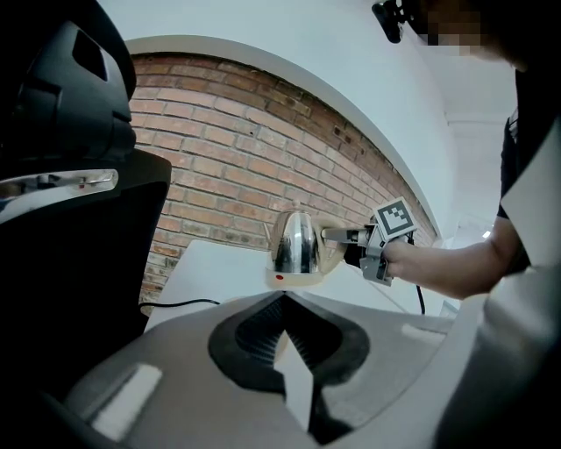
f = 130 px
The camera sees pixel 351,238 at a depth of 25.1 centimeters.
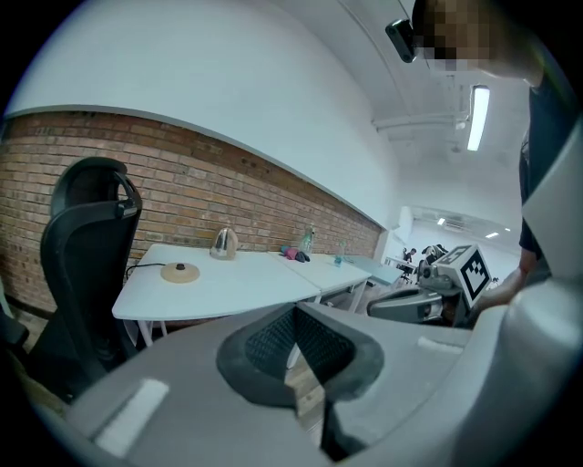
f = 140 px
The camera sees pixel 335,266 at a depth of 117.3 centimeters.
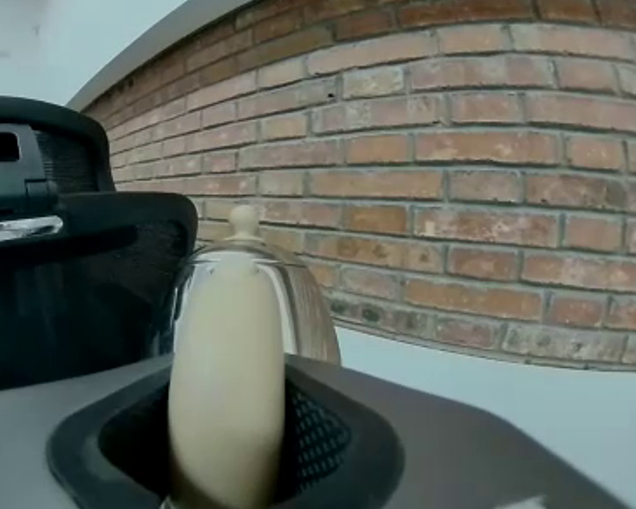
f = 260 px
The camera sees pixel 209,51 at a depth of 52.4 centimeters.
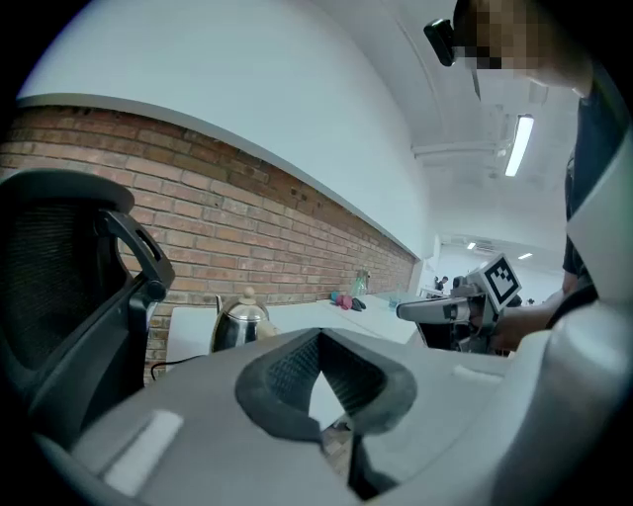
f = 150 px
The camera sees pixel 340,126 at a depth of 75.6 centimeters.
